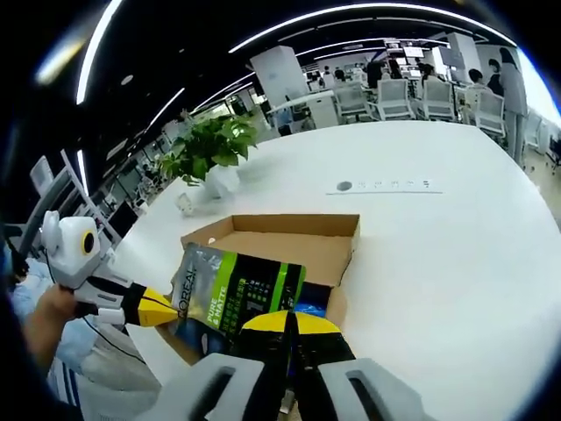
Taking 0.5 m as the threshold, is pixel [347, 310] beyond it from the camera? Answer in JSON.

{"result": false}

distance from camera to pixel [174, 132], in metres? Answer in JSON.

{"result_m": 4.683}

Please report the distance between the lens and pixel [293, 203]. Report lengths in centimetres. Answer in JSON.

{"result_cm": 47.4}

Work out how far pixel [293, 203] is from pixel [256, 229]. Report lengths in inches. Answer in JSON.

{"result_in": 4.9}

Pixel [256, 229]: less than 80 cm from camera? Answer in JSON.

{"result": true}

